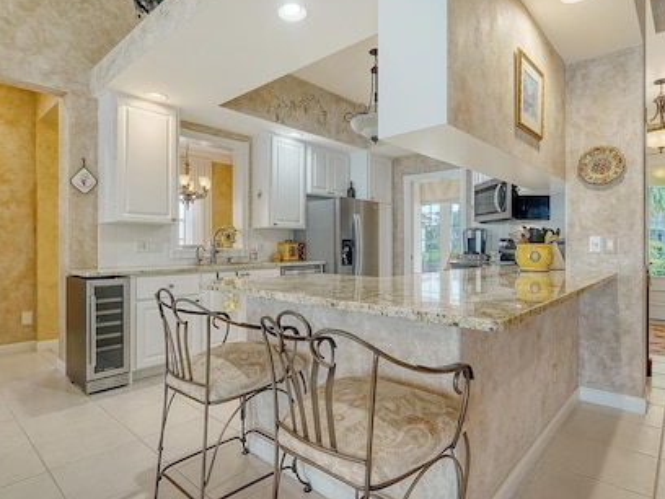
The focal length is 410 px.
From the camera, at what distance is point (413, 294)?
1475 mm

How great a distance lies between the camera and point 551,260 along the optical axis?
8.69 ft

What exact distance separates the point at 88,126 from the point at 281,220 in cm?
204

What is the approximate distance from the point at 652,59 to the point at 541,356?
3.44m

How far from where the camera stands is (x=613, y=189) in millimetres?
2776

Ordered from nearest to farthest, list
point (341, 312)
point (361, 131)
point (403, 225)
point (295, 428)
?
point (295, 428)
point (341, 312)
point (361, 131)
point (403, 225)

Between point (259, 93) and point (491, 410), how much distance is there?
3.58 meters

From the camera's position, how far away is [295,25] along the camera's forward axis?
2375 millimetres

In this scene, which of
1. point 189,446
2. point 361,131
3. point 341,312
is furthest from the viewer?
point 361,131

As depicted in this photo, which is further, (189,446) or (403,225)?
(403,225)

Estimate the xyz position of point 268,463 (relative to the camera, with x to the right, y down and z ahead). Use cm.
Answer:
(-32, 105, 204)

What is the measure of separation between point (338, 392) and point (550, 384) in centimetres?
154

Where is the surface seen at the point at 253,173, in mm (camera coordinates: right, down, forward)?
(-902, -867, 4671)

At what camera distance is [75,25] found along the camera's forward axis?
339cm

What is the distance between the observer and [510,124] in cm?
208

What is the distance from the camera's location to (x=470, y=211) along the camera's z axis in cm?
537

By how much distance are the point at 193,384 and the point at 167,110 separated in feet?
9.30

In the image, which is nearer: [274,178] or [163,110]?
[163,110]

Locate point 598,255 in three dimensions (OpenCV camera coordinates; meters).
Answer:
(1.81, 0.04, 2.83)

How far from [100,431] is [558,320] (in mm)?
2752

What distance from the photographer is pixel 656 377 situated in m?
3.39

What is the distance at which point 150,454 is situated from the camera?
2.12 m

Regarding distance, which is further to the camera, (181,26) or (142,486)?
(181,26)
